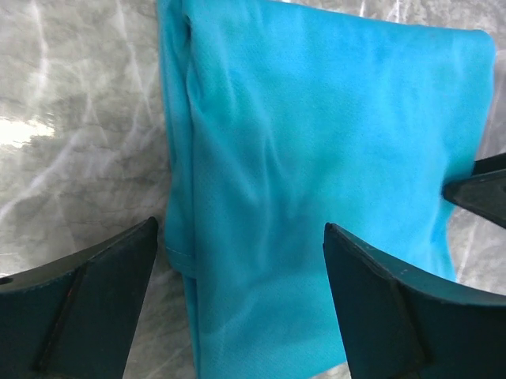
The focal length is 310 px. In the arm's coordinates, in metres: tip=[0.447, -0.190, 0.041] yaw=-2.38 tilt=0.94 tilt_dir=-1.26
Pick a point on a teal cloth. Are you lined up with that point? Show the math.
Teal cloth: at (311, 118)
Going straight down, the gripper lands at: (235, 226)
Gap right in the picture ≈ 0.045 m
Gap up in the picture ≈ 0.058 m
Picture right, in the arm's axes = (cos(yaw), sin(yaw)) = (cos(-2.38), sin(-2.38)) = (-0.724, -0.690)
Picture up, in the arm's axes = (-sin(yaw), cos(yaw)) = (0.690, -0.724)
Move = gap right * picture right + gap up * picture up = 0.045 * (-0.724, -0.690) + 0.058 * (0.690, -0.724) = (0.007, -0.073) m
New position = tip + move = (0.447, -0.190) + (0.007, -0.073) = (0.454, -0.263) m
Length of the move = sqrt(0.007^2 + (-0.073)^2) = 0.073 m
Lined up (within 0.02 m)? 0.073 >= 0.02, so no
